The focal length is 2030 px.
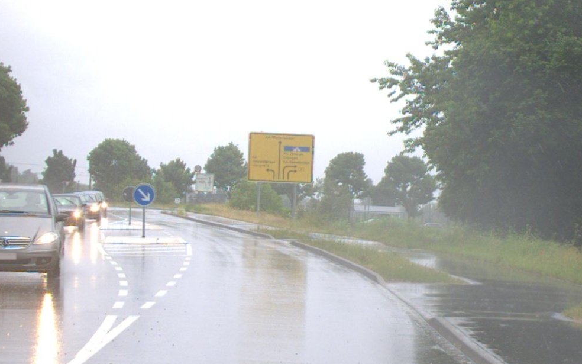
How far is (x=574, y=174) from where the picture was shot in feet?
243

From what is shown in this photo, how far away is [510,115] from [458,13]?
8.26m

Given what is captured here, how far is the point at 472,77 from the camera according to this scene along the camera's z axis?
225 ft

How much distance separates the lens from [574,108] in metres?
64.5

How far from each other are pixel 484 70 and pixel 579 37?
12.3 ft

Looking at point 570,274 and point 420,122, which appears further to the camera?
point 420,122

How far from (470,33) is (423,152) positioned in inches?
297

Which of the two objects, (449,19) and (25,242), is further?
(449,19)

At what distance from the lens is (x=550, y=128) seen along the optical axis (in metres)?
63.7

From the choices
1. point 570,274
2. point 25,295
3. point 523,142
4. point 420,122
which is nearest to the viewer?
point 25,295

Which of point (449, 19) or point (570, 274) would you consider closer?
point (570, 274)

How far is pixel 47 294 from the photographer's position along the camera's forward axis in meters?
34.3

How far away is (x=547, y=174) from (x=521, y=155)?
3.86ft

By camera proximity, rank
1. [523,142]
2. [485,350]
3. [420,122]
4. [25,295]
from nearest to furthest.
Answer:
[485,350] < [25,295] < [523,142] < [420,122]

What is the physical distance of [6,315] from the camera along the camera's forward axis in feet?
112

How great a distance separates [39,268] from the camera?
34210mm

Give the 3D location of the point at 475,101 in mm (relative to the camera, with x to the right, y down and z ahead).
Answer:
(6103, -2645, 67148)

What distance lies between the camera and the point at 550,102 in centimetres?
6393

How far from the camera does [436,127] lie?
70.9 metres

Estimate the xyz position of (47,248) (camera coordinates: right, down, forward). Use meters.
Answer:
(-4.10, 1.11, 34.24)

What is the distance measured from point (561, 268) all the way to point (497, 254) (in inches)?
365

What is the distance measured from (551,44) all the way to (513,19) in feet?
14.1

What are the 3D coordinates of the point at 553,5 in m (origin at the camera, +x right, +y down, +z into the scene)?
(8.46, -5.67, 65.34)
